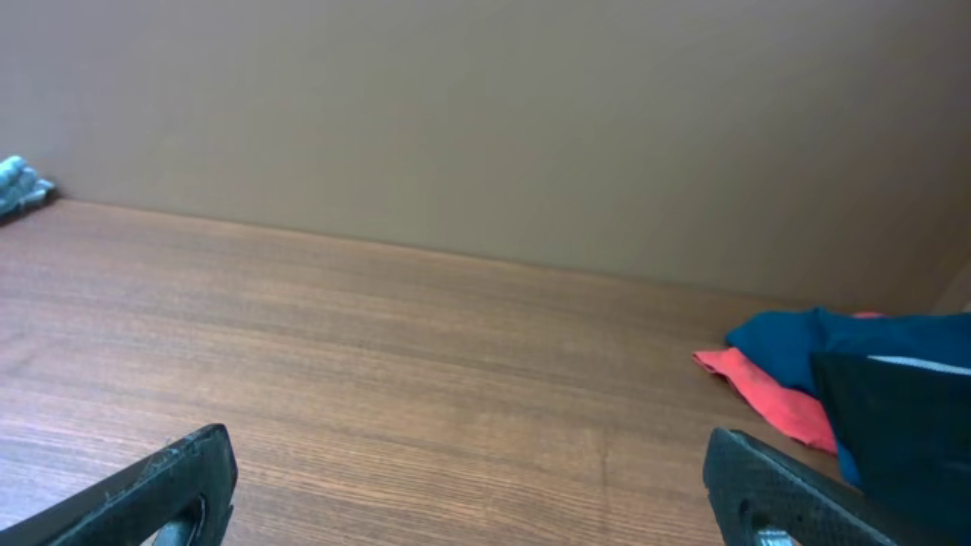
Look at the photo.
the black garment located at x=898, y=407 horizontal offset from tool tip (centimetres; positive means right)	30.1
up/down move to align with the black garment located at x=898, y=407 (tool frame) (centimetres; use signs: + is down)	16.4
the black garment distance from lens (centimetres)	35.2
